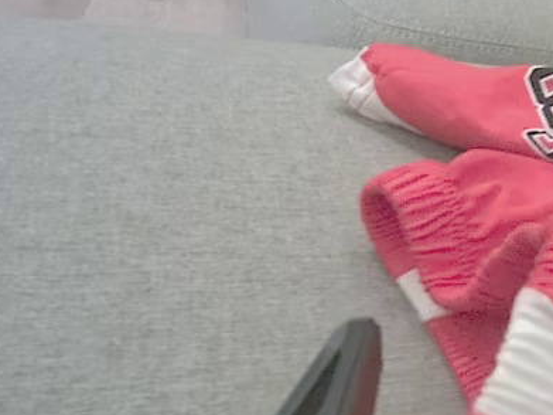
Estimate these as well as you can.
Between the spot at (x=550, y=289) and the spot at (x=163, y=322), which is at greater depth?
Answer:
the spot at (x=163, y=322)
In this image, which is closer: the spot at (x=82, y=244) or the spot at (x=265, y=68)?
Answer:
the spot at (x=82, y=244)
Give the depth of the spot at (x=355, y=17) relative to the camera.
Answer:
about 22.5 in
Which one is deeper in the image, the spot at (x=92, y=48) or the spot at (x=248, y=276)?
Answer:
the spot at (x=92, y=48)
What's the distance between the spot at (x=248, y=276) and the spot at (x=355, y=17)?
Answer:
about 16.1 in
